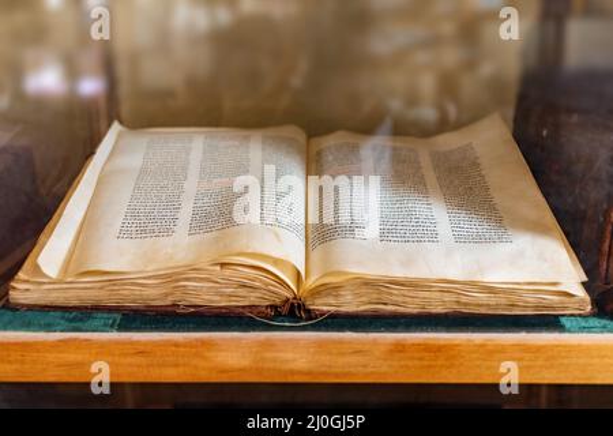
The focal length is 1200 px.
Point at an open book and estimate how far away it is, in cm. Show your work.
Pixel: (304, 226)
Edge pixels: (51, 226), (557, 226)
Size in the image = 557 - 51 = 506 px
Physical size ≈ 59.0 cm
Distance = focal length × physical size / size in the image = 1200 × 59.0 / 506 = 139.9 cm
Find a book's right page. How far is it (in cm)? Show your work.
Pixel: (433, 210)
Edge pixels: (308, 194), (559, 229)
Size in the image = √((559 - 308)² + (229 - 194)²) = 253 px
Physical size ≈ 30.3 cm
Distance = focal length × physical size / size in the image = 1200 × 30.3 / 253 = 143.7 cm
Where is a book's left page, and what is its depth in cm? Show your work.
Pixel: (191, 203)
Edge pixels: (41, 255), (303, 176)
Size in the image = √((303 - 41)² + (255 - 176)²) = 274 px
Physical size ≈ 32.8 cm
Distance = focal length × physical size / size in the image = 1200 × 32.8 / 274 = 143.6 cm
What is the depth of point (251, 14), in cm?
165.3
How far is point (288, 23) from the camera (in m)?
1.643
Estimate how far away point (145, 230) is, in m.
1.391
